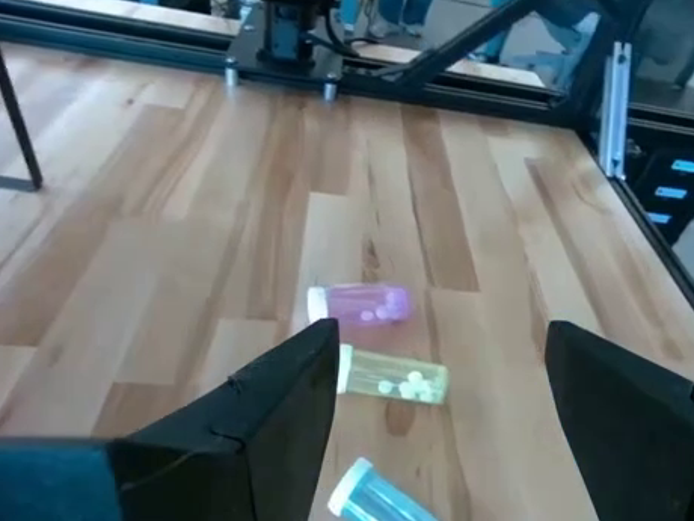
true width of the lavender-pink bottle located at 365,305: 2.6 cm
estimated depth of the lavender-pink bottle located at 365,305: 31.1 cm
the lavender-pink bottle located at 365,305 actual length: 6.5 cm
